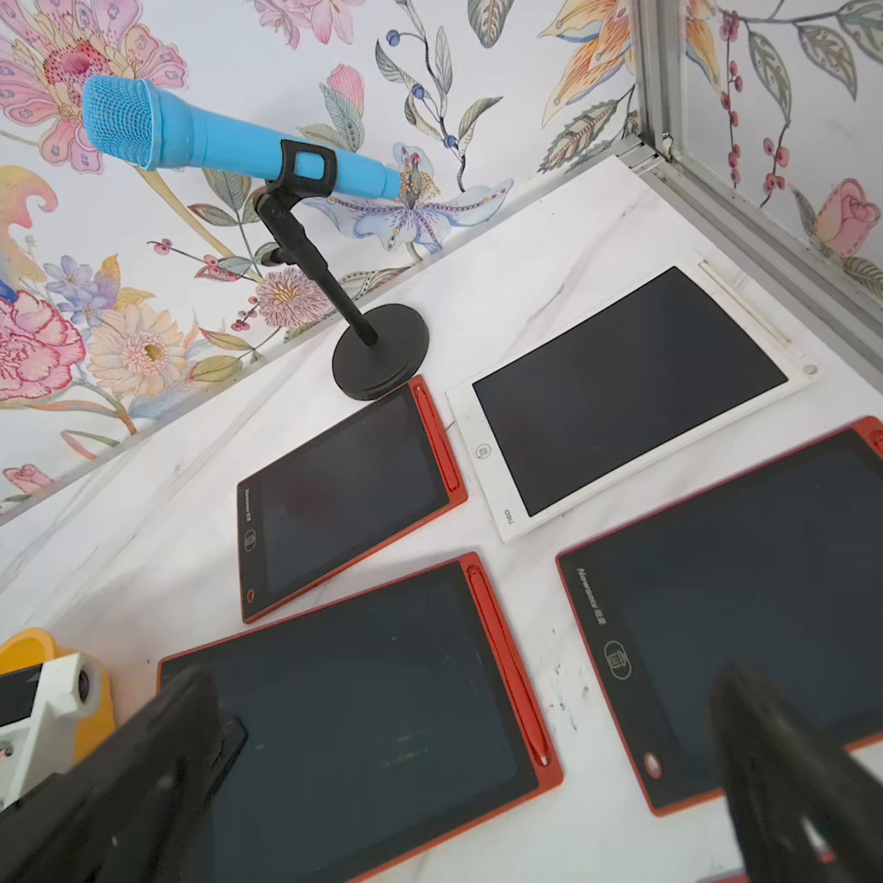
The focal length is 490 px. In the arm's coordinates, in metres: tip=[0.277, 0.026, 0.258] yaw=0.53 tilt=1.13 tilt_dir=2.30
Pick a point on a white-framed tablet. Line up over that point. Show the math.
White-framed tablet: at (672, 360)
Spot straight below the gripper: (630, 773)
Gap right in the image ~ 0.084 m
Gap up in the image ~ 0.258 m
Image right, in the arm's axes = (cos(yaw), sin(yaw)) = (cos(0.53), sin(0.53)) = (0.863, 0.506)
Image up, in the arm's axes = (-sin(yaw), cos(yaw)) = (-0.506, 0.863)
Move = gap right * image right + gap up * image up = 0.084 * (0.863, 0.506) + 0.258 * (-0.506, 0.863) = (-0.058, 0.265) m
Goal = tip + move = (0.277, 0.026) + (-0.058, 0.265) = (0.219, 0.291) m
Distance to move = sqrt((-0.058)**2 + 0.265**2) = 0.271 m
Lined up before the move (within 0.02 m)? 0.271 >= 0.02, so no
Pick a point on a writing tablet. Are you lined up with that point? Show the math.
Writing tablet: at (334, 501)
Spot straight below the gripper: (630, 773)
Gap right in the image ~ -0.227 m
Gap up in the image ~ 0.199 m
Image right, in the arm's axes = (cos(yaw), sin(yaw)) = (cos(0.53), sin(0.53)) = (0.863, 0.506)
Image up, in the arm's axes = (-sin(yaw), cos(yaw)) = (-0.506, 0.863)
Move = gap right * image right + gap up * image up = -0.227 * (0.863, 0.506) + 0.199 * (-0.506, 0.863) = (-0.297, 0.057) m
Goal = tip + move = (0.277, 0.026) + (-0.297, 0.057) = (-0.020, 0.083) m
Distance to move = sqrt((-0.297)**2 + 0.057**2) = 0.302 m
Lined up (within 0.02 m)? 0.302 >= 0.02, so no
